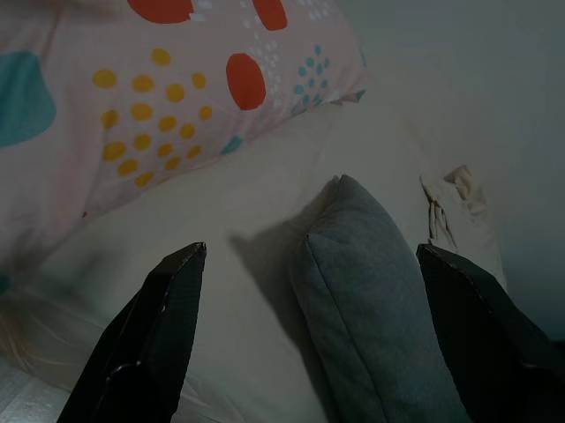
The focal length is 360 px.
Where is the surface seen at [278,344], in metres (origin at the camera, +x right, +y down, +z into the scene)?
(-0.002, 0.153, 0.405)

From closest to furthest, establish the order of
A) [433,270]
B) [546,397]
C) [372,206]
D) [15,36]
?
[546,397] < [433,270] < [15,36] < [372,206]

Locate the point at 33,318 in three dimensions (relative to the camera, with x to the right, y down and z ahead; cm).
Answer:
(-21.4, 9.6, 31.2)

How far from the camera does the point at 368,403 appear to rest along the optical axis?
0.338m

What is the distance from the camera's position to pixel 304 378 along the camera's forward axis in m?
0.408

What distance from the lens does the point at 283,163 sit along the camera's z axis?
0.523m

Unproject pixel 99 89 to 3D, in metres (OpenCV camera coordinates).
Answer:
(-0.125, -0.082, 0.247)

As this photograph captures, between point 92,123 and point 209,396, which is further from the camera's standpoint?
point 209,396

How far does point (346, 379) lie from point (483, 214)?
2.959 feet

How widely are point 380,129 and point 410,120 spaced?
0.642 ft

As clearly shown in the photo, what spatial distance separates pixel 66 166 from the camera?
0.801ft

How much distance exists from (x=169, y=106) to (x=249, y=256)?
0.201 m

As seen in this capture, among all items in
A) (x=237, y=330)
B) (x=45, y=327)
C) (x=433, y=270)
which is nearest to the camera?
(x=433, y=270)

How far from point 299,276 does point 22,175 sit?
0.782 ft

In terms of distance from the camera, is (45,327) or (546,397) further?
(45,327)

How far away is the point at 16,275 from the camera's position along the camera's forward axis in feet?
0.802

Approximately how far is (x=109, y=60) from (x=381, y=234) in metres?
0.316

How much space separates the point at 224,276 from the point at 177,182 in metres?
0.114

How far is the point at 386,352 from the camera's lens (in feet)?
1.124

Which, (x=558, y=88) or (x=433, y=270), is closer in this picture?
(x=433, y=270)

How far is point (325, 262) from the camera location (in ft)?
1.096

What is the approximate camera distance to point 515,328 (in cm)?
7.1

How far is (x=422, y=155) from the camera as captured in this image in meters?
0.991
